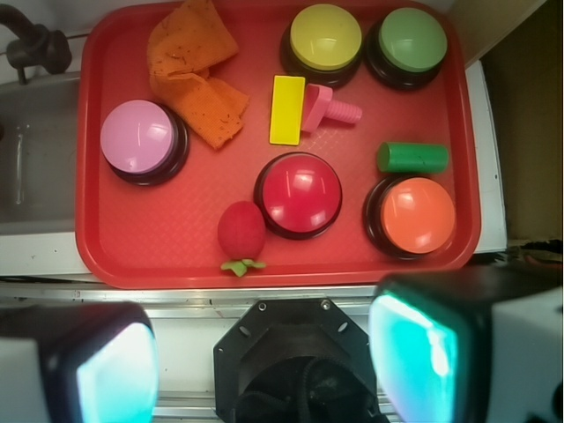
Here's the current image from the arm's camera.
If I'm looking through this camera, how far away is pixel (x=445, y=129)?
approx. 30.5 centimetres
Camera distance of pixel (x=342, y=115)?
approx. 28.5 centimetres
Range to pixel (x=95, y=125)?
approx. 30.1 centimetres
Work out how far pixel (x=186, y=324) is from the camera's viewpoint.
approx. 28.8 centimetres
